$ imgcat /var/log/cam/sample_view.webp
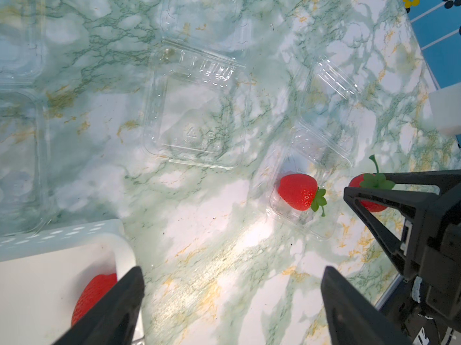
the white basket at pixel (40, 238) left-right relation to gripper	Left
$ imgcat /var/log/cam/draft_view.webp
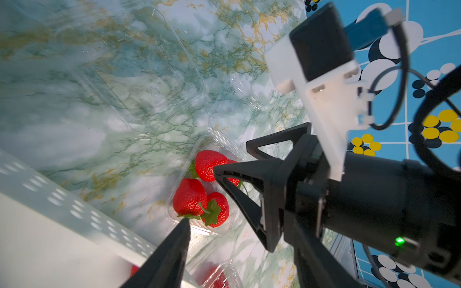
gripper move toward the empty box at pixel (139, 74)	Left by 0.113 meters, up by 0.063 meters, forward by 0.132 meters
